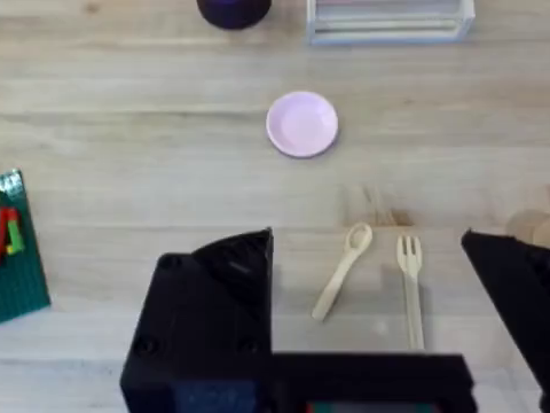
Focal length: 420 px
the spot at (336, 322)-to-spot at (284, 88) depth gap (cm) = 7.1
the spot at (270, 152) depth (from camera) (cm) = 46.7
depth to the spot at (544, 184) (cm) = 44.7
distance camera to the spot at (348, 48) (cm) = 50.0
